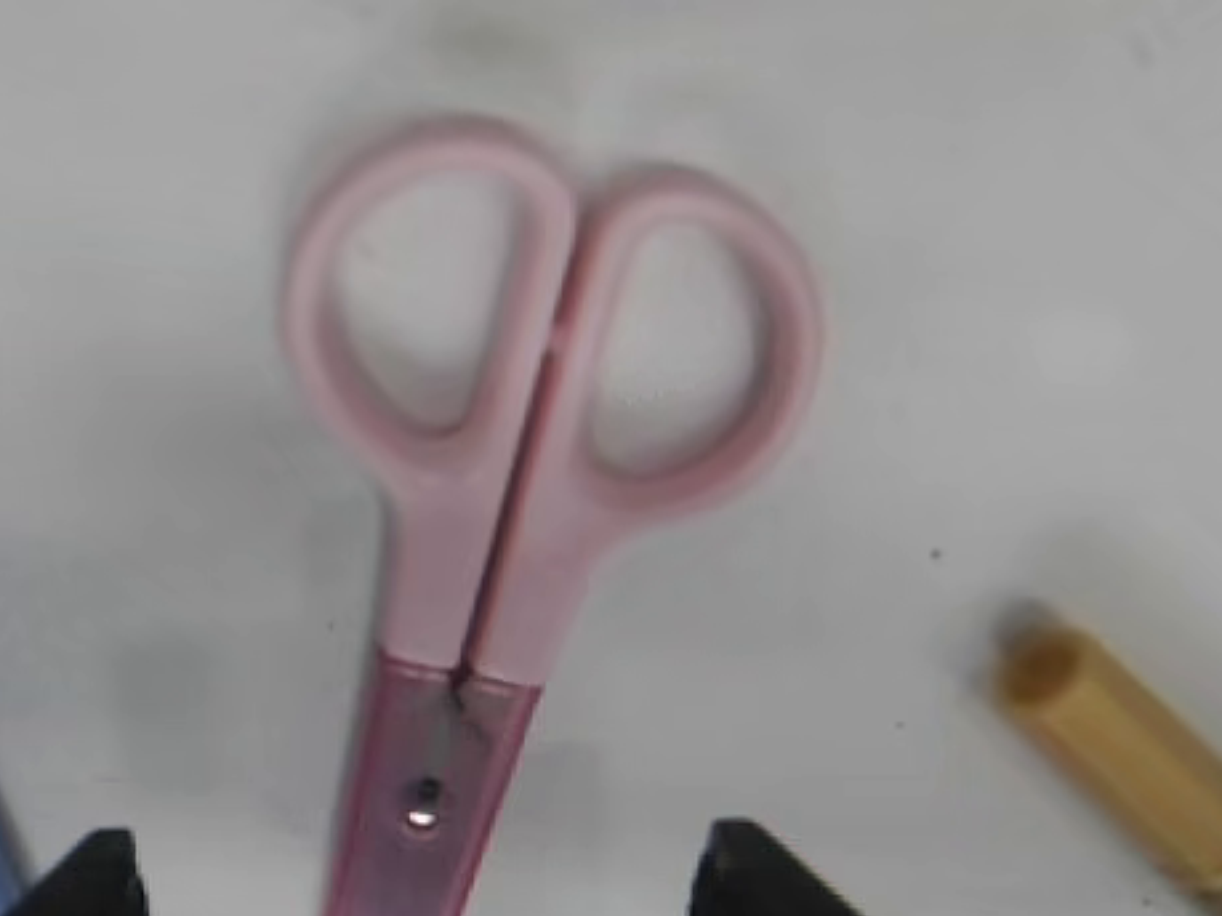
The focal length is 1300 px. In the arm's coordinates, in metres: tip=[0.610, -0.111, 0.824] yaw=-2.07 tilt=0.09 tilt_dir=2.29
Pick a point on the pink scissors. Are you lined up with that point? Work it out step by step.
Pink scissors: pixel (485, 533)
Spot straight below the gripper: (413, 717)
Error right in the image ≈ 0.008 m
Error up in the image ≈ 0.021 m
Image right, in the arm's axes = (cos(yaw), sin(yaw)) = (cos(-2.07), sin(-2.07)) = (-0.479, -0.878)
Image up, in the arm's axes = (-sin(yaw), cos(yaw)) = (0.878, -0.479)
Move = error right × image right + error up × image up = 0.008 × (-0.479, -0.878) + 0.021 × (0.878, -0.479) = (0.015, -0.017) m
Goal = tip + move = (0.610, -0.111) + (0.015, -0.017) = (0.625, -0.128) m
Distance to move = √(0.015² + (-0.017)²) = 0.023 m
Lined up (within 0.02 m)? 0.023 ≥ 0.02, so no
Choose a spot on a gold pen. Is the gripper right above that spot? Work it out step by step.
Gold pen: pixel (1138, 773)
Spot straight below the gripper: (413, 717)
Error right in the image ≈ 0.077 m
Error up in the image ≈ -0.003 m
Image right, in the arm's axes = (cos(yaw), sin(yaw)) = (cos(-2.07), sin(-2.07)) = (-0.479, -0.878)
Image up, in the arm's axes = (-sin(yaw), cos(yaw)) = (0.878, -0.479)
Move = error right × image right + error up × image up = 0.077 × (-0.479, -0.878) + (-0.003) × (0.878, -0.479) = (-0.040, -0.066) m
Goal = tip + move = (0.610, -0.111) + (-0.040, -0.066) = (0.570, -0.177) m
Distance to move = √((-0.040)² + (-0.066)²) = 0.077 m
Lined up (within 0.02 m)? 0.077 ≥ 0.02, so no
